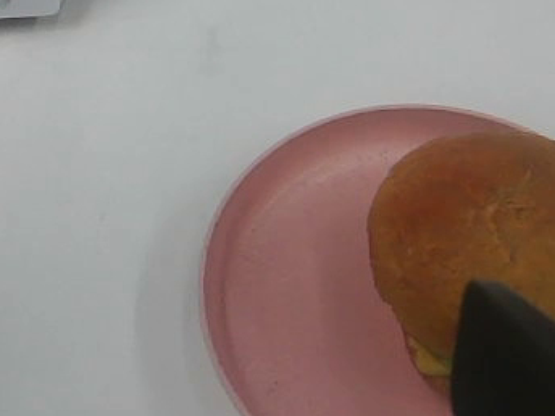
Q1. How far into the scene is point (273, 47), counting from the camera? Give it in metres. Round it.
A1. 0.49

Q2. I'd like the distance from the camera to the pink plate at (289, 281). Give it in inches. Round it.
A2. 15

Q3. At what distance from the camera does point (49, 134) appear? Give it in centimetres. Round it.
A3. 46

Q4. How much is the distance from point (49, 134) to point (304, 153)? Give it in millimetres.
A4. 153

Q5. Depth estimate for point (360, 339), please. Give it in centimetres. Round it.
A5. 36

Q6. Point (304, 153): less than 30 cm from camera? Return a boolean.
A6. false

